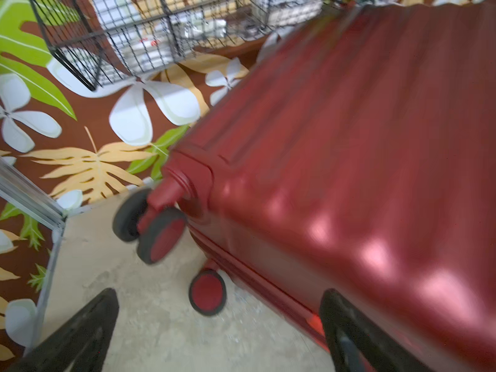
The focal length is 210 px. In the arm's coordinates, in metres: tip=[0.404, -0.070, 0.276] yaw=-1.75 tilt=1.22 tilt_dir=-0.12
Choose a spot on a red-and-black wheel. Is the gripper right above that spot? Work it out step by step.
Red-and-black wheel: pixel (135, 205)
Where the gripper would land: (251, 359)
Gap right in the image ~ -0.079 m
Gap up in the image ~ 0.083 m
Image right, in the arm's axes = (cos(yaw), sin(yaw)) = (cos(-1.75), sin(-1.75)) = (-0.178, -0.984)
Image up, in the arm's axes = (-sin(yaw), cos(yaw)) = (0.984, -0.178)
Move = gap right * image right + gap up * image up = -0.079 * (-0.178, -0.984) + 0.083 * (0.984, -0.178) = (0.096, 0.063) m
Target = tip + move = (0.404, -0.070) + (0.096, 0.063) = (0.500, -0.007) m
Distance to move = sqrt(0.096**2 + 0.063**2) = 0.115 m
Lined up (within 0.02 m)? 0.115 >= 0.02, so no
